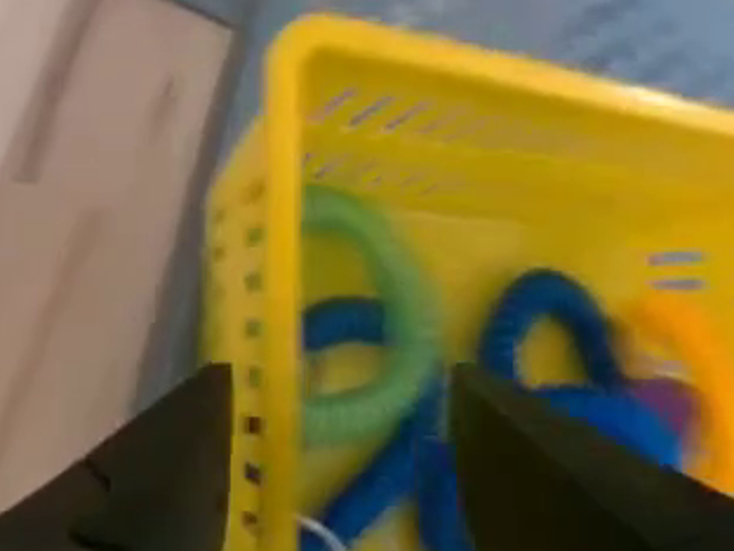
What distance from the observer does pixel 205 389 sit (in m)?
0.094

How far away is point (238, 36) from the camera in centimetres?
30.6

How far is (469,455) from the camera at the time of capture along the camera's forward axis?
101 mm

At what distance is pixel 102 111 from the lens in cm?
27.3

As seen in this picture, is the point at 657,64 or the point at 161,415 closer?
the point at 161,415

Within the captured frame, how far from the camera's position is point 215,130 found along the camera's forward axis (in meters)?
0.296

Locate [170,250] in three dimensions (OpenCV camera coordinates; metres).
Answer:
(-0.075, -0.009, 0.283)

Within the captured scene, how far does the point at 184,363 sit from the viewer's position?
28.3 centimetres

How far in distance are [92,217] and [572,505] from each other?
22.9 centimetres

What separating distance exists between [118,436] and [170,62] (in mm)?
239

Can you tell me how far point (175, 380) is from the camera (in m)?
0.281

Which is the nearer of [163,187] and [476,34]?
[163,187]

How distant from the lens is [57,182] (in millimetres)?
262

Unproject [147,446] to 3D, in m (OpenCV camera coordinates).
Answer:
(-0.022, 0.017, 0.076)

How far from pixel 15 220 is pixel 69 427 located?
2.94 inches

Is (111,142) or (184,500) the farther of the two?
(111,142)

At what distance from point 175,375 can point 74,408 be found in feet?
0.127
